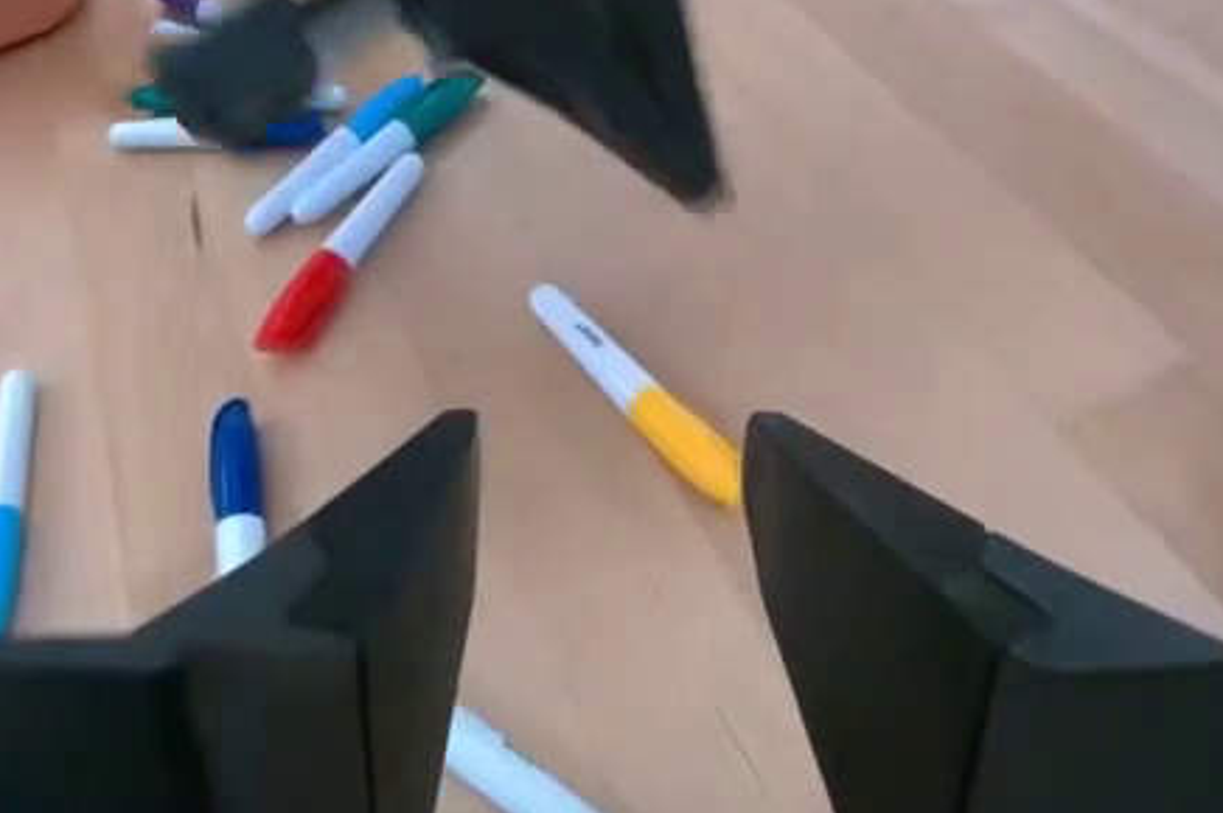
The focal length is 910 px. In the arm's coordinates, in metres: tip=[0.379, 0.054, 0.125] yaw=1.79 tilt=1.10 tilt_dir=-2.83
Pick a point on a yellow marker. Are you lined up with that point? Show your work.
Yellow marker: pixel (694, 449)
Spot straight below the gripper: (678, 766)
Error right in the picture ≈ 0.013 m
Error up in the picture ≈ 0.071 m
Picture right, in the arm's axes = (cos(yaw), sin(yaw)) = (cos(1.79), sin(1.79)) = (-0.217, 0.976)
Picture up, in the arm's axes = (-sin(yaw), cos(yaw)) = (-0.976, -0.217)
Move = error right × picture right + error up × picture up = 0.013 × (-0.217, 0.976) + 0.071 × (-0.976, -0.217) = (-0.072, -0.003) m
Target = tip + move = (0.379, 0.054) + (-0.072, -0.003) = (0.307, 0.051) m
Distance to move = √((-0.072)² + (-0.003)²) = 0.072 m
Lined up (within 0.02 m)? 0.072 ≥ 0.02, so no
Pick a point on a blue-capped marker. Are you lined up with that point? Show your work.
Blue-capped marker: pixel (402, 91)
Spot straight below the gripper: (678, 766)
Error right in the picture ≈ -0.076 m
Error up in the picture ≈ 0.229 m
Picture right, in the arm's axes = (cos(yaw), sin(yaw)) = (cos(1.79), sin(1.79)) = (-0.217, 0.976)
Picture up, in the arm's axes = (-sin(yaw), cos(yaw)) = (-0.976, -0.217)
Move = error right × picture right + error up × picture up = -0.076 × (-0.217, 0.976) + 0.229 × (-0.976, -0.217) = (-0.207, -0.124) m
Target = tip + move = (0.379, 0.054) + (-0.207, -0.124) = (0.172, -0.070) m
Distance to move = √((-0.207)² + (-0.124)²) = 0.241 m
Lined up (within 0.02 m)? 0.241 ≥ 0.02, so no
